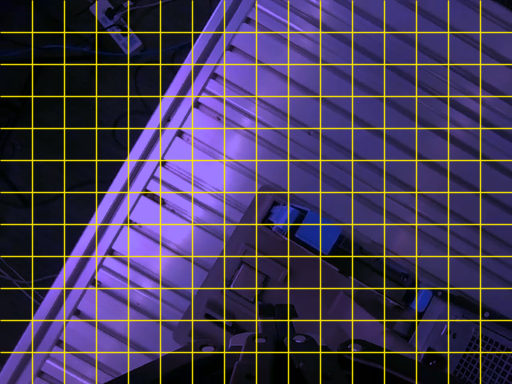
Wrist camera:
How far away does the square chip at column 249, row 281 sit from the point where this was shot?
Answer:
13.9 inches
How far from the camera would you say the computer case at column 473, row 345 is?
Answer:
11.9 inches
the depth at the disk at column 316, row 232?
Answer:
8.4 inches
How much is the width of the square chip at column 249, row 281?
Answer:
1.3 inches
